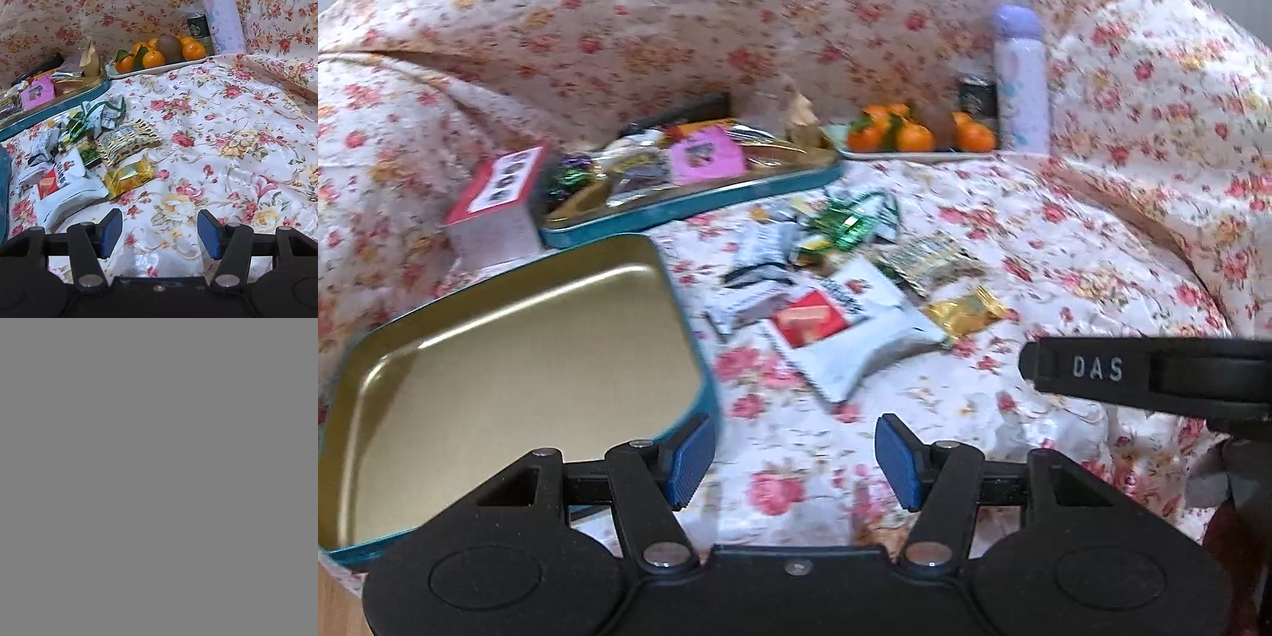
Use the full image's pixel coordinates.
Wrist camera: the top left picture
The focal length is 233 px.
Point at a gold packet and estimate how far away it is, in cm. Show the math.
Pixel: (128, 178)
Edge pixels: (106, 186), (153, 167)
Apparent span = sqrt((153 - 106)^2 + (186 - 167)^2) = 51 px
Physical span ≈ 5.1 cm
Distance from the camera = focal length * physical span / apparent span = 233 * 5.1 / 51 = 23.3 cm
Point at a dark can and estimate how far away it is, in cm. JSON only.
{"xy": [197, 26], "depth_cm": 42.0}
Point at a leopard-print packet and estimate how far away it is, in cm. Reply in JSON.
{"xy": [128, 139], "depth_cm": 26.1}
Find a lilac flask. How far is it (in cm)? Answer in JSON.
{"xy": [221, 8], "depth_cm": 35.1}
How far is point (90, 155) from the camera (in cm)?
26.9
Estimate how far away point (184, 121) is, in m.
0.292
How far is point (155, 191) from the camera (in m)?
0.225
